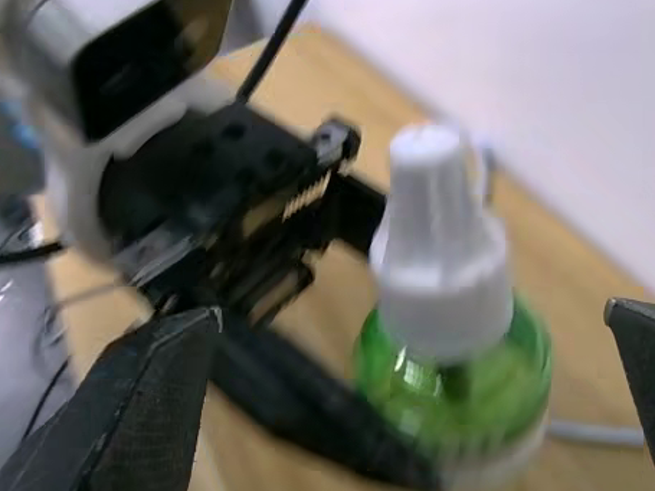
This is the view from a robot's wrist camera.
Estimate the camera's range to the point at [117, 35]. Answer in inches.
Around 3.9 inches
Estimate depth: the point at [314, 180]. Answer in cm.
Around 15.5 centimetres
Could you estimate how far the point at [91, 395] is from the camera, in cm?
Around 7.1 centimetres
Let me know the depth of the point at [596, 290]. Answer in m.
Around 0.324 metres
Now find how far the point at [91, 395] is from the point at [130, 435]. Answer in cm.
Around 0.7 centimetres
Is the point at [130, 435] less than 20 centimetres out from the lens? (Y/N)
Y
